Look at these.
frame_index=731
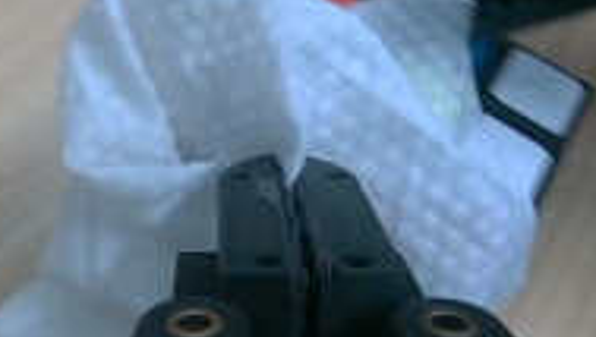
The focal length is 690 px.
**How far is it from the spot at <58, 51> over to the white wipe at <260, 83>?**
11.0 cm

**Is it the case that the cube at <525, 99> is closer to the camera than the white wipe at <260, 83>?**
nope

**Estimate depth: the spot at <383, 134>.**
9.2 cm

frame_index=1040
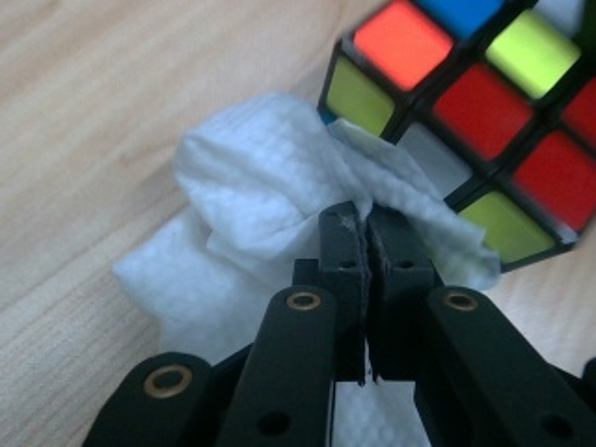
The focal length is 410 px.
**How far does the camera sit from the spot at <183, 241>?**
10.0 cm

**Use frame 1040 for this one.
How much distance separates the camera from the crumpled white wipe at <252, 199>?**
9.5 cm

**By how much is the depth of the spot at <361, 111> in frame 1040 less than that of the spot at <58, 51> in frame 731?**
9.3 cm

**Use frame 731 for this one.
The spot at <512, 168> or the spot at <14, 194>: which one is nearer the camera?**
the spot at <512, 168>

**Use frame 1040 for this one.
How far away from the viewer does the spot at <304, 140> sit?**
9.2 cm

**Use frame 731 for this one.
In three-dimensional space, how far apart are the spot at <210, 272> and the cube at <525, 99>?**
7.6 cm

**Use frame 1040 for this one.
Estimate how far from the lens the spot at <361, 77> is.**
7.7 cm

